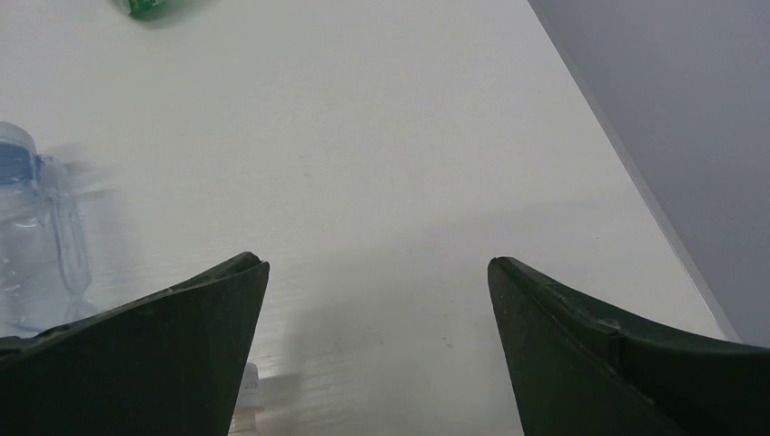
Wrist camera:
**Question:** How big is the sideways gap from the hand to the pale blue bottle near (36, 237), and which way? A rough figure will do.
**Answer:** Left 0.18 m.

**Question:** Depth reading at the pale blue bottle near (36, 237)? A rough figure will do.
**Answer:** About 0.21 m.

